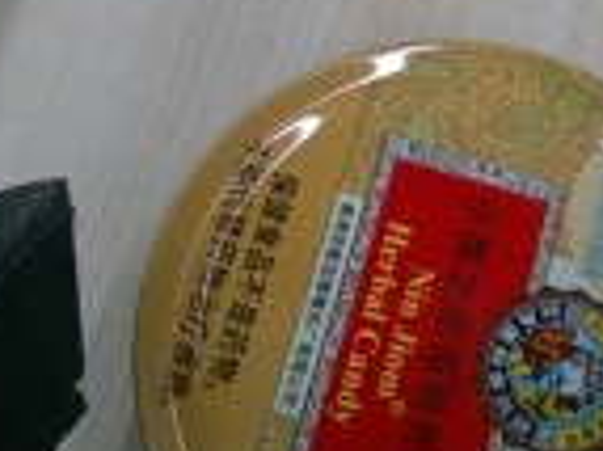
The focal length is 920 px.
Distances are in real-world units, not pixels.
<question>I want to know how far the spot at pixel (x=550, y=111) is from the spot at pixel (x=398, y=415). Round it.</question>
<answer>~4 centimeters</answer>
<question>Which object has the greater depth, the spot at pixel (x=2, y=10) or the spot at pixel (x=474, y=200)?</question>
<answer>the spot at pixel (x=2, y=10)</answer>
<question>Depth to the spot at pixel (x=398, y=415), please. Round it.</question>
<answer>~10 centimeters</answer>
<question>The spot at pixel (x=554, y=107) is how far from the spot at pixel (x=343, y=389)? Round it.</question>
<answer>~4 centimeters</answer>
